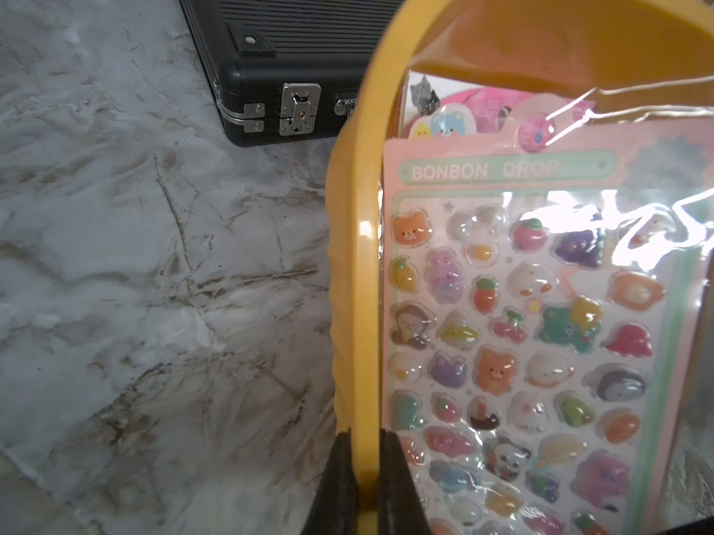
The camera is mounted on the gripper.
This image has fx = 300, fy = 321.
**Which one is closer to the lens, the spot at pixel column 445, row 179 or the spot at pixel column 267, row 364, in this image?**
the spot at pixel column 445, row 179

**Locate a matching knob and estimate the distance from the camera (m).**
no matching knob visible

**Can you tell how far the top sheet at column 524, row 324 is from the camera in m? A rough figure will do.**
0.10 m

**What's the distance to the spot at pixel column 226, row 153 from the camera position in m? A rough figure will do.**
0.24 m

